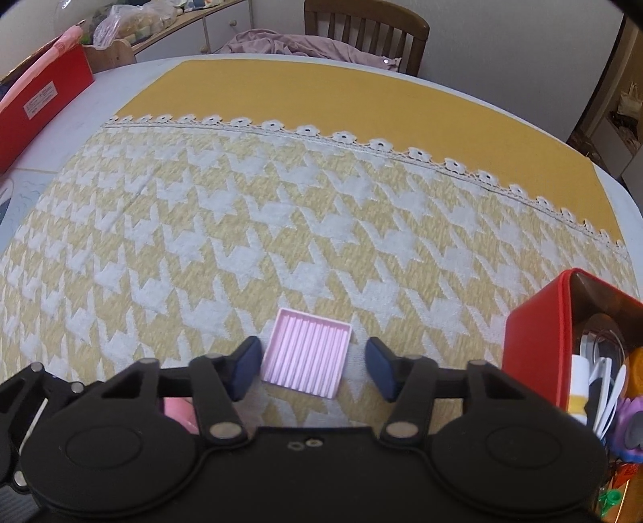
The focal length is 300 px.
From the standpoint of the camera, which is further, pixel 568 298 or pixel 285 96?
pixel 285 96

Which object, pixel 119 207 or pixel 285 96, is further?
pixel 285 96

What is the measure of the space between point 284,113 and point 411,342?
0.817 ft

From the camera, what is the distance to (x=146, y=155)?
9.84 inches

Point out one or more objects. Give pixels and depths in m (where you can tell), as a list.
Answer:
- wooden chair [365,31]: 0.722 m
- small pink ribbed square tray [307,357]: 0.160 m
- table [281,88]: 0.303 m
- long red box [40,100]

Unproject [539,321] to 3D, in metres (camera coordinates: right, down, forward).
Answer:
(0.127, 0.027, 0.133)

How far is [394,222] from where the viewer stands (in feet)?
0.69

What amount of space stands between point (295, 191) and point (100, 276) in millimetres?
167

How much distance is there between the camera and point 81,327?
16.7cm

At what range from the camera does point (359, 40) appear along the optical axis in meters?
0.76

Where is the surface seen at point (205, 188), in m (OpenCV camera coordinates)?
(-0.089, -0.070, 0.225)

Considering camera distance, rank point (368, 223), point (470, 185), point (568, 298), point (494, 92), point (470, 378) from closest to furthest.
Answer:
point (470, 378) → point (568, 298) → point (368, 223) → point (470, 185) → point (494, 92)

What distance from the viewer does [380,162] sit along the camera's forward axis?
240mm

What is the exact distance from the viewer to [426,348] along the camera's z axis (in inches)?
6.57

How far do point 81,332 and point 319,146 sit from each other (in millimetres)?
247

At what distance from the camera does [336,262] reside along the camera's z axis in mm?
194

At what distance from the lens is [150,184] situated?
0.753 feet

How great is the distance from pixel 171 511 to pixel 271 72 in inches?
16.78
